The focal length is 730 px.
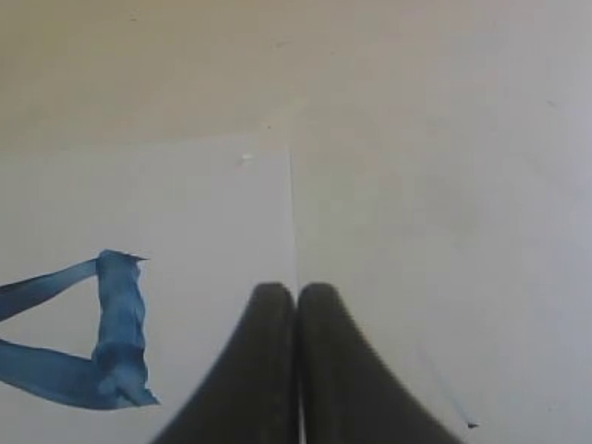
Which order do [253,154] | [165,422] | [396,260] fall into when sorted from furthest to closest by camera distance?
[253,154] → [396,260] → [165,422]

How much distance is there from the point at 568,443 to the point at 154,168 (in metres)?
0.25

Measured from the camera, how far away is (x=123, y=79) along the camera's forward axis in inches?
19.10

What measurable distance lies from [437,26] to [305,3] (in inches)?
4.11

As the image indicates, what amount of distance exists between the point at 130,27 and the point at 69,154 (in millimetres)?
157

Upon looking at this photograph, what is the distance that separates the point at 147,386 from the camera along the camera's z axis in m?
0.31

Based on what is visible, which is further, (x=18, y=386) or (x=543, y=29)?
(x=543, y=29)

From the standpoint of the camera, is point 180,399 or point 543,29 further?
point 543,29

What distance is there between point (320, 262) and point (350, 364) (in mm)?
256

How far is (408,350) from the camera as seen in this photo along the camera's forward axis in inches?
12.23

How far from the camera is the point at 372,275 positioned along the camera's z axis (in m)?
0.34

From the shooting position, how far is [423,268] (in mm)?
342

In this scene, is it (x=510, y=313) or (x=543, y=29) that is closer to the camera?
(x=510, y=313)

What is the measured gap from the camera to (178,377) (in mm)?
309

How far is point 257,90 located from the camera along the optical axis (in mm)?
463

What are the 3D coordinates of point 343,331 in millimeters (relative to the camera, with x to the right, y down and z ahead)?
(6, 15, 103)

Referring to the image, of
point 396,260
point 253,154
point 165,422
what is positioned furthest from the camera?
point 253,154

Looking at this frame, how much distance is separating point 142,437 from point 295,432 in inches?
7.94

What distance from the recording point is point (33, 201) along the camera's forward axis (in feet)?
1.31

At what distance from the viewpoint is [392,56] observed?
0.48 meters

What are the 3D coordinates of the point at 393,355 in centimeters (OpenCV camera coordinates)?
(4.0, 5.4, 30.9)

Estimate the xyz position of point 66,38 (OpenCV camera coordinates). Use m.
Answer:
(-0.171, -0.137, 0.537)

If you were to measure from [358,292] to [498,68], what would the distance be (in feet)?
0.68
